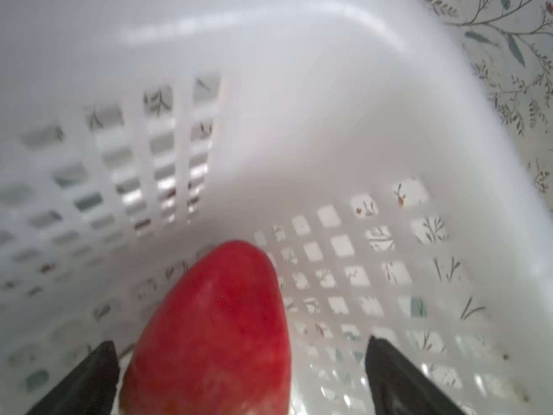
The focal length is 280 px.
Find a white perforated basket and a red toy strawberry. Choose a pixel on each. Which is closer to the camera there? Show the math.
White perforated basket: at (232, 51), depth ~ 5.4 cm
Red toy strawberry: at (210, 348), depth ~ 8.7 cm
Depths: 5.4 < 8.7
Answer: white perforated basket
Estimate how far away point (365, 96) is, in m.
0.06
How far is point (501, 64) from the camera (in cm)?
25.6
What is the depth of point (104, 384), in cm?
8.5
